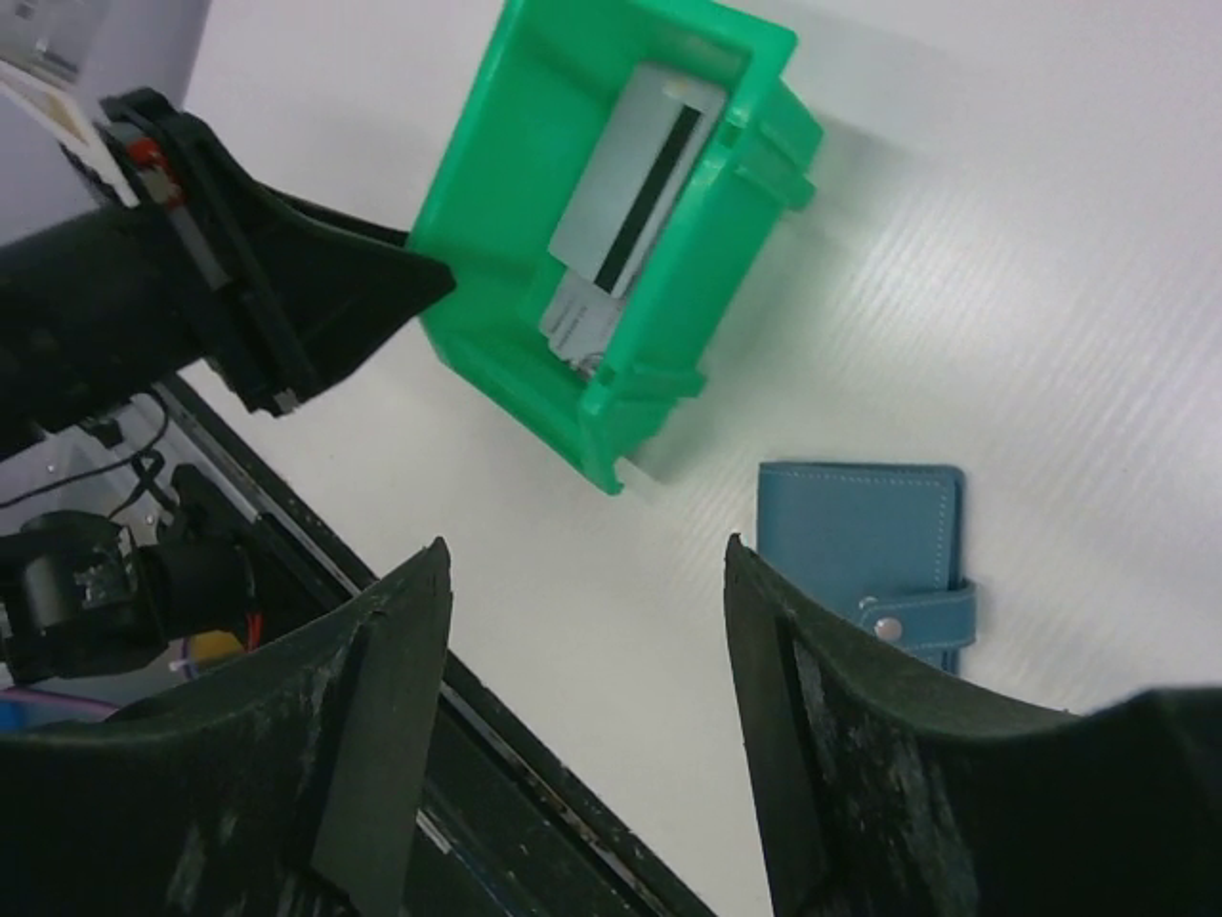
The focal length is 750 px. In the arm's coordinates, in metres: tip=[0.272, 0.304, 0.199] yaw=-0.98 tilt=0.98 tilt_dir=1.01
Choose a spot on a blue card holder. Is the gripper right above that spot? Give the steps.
Blue card holder: pixel (863, 535)
Where the gripper would land: (823, 509)
Gap right in the picture ≈ 0.016 m
Gap up in the picture ≈ -0.009 m
Picture right, in the arm's axes = (cos(yaw), sin(yaw)) = (cos(-0.98), sin(-0.98)) = (0.557, -0.830)
Picture up, in the arm's axes = (-sin(yaw), cos(yaw)) = (0.830, 0.557)
Move = gap right × picture right + gap up × picture up = 0.016 × (0.557, -0.830) + (-0.009) × (0.830, 0.557) = (0.001, -0.018) m
Goal = tip + move = (0.272, 0.304) + (0.001, -0.018) = (0.273, 0.286) m
Distance to move = √(0.001² + (-0.018)²) = 0.018 m
Lined up (within 0.02 m)? 0.018 < 0.02, so yes
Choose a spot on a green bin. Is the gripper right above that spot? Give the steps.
Green bin: pixel (558, 65)
Where the gripper would land: (823, 509)
Gap right in the picture ≈ -0.096 m
Gap up in the picture ≈ 0.182 m
Picture right, in the arm's axes = (cos(yaw), sin(yaw)) = (cos(-0.98), sin(-0.98)) = (0.557, -0.830)
Picture up, in the arm's axes = (-sin(yaw), cos(yaw)) = (0.830, 0.557)
Move = gap right × picture right + gap up × picture up = -0.096 × (0.557, -0.830) + 0.182 × (0.830, 0.557) = (0.098, 0.181) m
Goal = tip + move = (0.272, 0.304) + (0.098, 0.181) = (0.370, 0.485) m
Distance to move = √(0.098² + 0.181²) = 0.206 m
Lined up (within 0.02 m)? 0.206 ≥ 0.02, so no
